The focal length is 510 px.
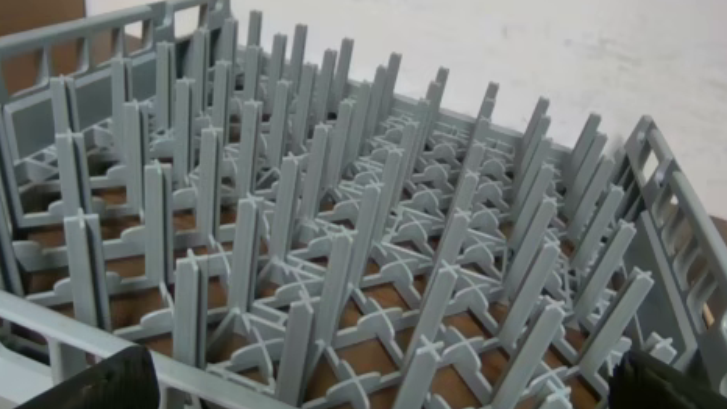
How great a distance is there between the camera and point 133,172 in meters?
0.351

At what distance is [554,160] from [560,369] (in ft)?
0.993

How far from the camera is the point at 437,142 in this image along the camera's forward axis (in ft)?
1.767

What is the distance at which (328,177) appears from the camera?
0.430m

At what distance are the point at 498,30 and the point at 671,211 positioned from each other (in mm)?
269

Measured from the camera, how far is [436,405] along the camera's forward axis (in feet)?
0.876

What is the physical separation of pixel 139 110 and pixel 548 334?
270 mm

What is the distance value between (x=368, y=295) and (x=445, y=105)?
12.69 inches

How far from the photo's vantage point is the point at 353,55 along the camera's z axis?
597mm

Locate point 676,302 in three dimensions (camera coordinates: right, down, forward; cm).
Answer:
(20.2, 6.3, 31.8)

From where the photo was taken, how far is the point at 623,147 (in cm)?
51.4

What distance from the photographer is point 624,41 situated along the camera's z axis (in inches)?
20.19

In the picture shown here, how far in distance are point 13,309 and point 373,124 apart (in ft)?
1.316

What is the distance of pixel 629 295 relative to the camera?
28.8 centimetres

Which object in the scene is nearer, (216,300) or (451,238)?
(216,300)

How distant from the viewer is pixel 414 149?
49.7 cm

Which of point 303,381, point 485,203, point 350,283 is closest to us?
point 303,381

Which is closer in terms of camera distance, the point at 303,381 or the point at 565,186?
the point at 303,381

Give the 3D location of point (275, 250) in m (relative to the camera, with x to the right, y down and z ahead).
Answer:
(-0.058, 0.030, 0.339)

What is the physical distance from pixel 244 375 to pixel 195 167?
204 millimetres

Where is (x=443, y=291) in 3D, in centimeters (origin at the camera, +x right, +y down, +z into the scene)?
(4.0, 4.3, 25.2)

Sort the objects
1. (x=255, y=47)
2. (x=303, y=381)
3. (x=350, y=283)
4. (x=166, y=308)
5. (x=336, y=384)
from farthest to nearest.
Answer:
(x=255, y=47), (x=350, y=283), (x=166, y=308), (x=336, y=384), (x=303, y=381)

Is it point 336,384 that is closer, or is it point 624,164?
point 336,384
